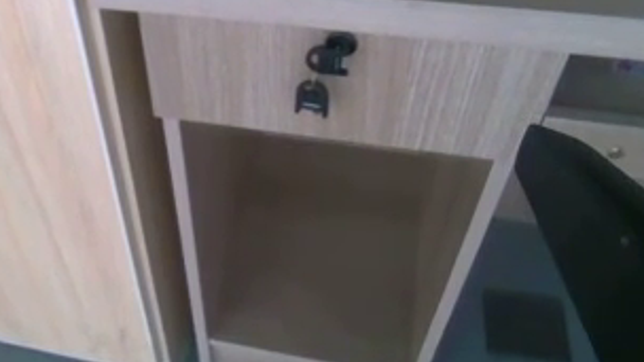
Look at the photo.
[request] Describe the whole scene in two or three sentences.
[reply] A pale wood-grain cabinet sits beneath a light-coloured top, with a drawer above an open, empty compartment. Black-headed keys hang from the lock on the drawer front. A dark, tapered object juts in from the right, and a light wooden panel stands on the left.
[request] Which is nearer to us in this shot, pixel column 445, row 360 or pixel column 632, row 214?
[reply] pixel column 632, row 214
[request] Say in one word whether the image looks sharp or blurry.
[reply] Blurry
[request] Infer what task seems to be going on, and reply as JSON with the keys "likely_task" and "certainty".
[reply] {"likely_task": "opening, closing or locking a drawer", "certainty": "low"}
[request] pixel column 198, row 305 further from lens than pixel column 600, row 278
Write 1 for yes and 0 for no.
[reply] 1
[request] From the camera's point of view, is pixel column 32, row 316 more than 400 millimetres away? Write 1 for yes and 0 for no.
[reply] 1
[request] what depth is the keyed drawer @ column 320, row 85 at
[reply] 486 millimetres
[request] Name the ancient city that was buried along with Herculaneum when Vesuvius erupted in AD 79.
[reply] Pompeii
